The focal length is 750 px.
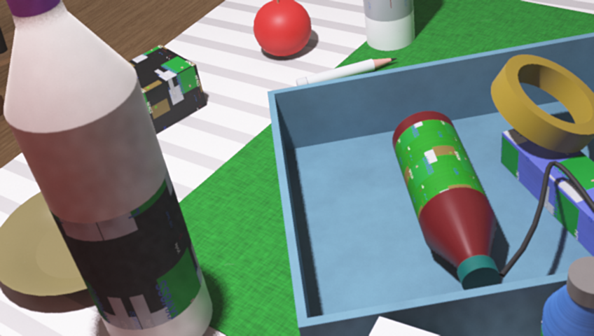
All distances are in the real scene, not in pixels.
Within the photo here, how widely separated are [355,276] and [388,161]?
15.4 centimetres

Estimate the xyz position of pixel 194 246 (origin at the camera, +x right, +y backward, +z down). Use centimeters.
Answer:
(-9.6, -69.8, 7.3)

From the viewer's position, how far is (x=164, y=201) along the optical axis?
532mm

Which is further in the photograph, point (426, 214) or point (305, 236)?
point (305, 236)

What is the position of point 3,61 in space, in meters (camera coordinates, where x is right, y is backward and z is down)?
(-0.972, -2.477, -0.354)

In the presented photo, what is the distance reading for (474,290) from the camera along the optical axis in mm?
514

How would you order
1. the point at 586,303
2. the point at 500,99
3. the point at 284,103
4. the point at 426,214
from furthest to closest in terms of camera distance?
the point at 284,103, the point at 500,99, the point at 426,214, the point at 586,303

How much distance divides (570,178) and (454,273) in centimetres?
12.2

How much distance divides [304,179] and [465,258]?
0.214 metres

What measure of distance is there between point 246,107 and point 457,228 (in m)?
0.354

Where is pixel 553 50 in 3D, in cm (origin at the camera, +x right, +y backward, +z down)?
(25.4, -74.2, -11.7)

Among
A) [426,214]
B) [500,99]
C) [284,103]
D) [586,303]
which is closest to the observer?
[586,303]

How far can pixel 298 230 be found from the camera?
689 mm

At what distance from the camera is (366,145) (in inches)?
30.39

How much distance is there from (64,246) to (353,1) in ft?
1.739

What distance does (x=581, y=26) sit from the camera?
35.19 inches

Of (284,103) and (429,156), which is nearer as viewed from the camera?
(429,156)

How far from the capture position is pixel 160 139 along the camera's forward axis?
84.3cm

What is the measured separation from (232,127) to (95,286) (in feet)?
1.071

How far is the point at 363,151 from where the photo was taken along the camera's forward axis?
0.765m

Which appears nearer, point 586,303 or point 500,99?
point 586,303

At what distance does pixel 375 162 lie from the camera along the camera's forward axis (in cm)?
74.8

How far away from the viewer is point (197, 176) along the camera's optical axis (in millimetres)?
782
